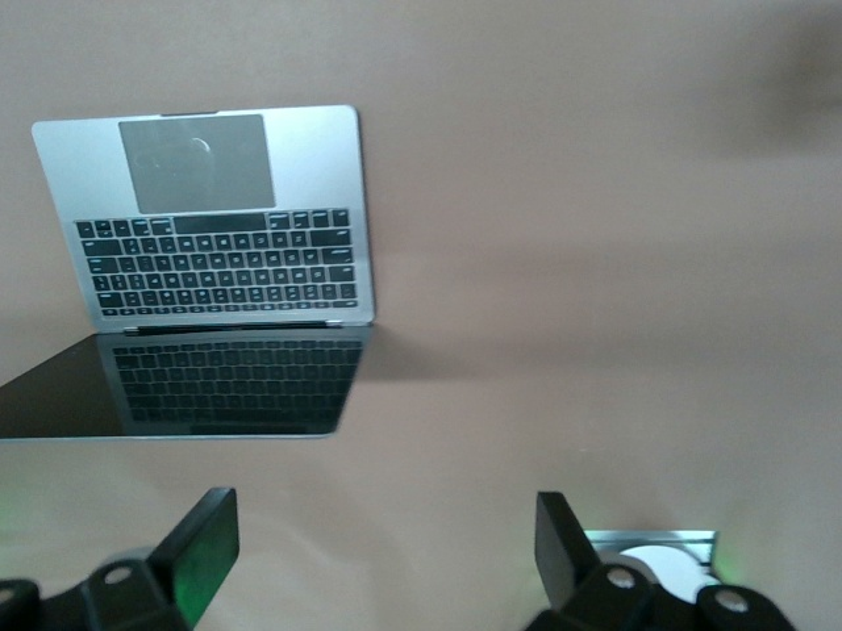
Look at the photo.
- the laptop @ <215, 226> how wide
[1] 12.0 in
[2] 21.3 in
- 1
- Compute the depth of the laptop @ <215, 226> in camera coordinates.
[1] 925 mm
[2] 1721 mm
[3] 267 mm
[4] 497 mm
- 4
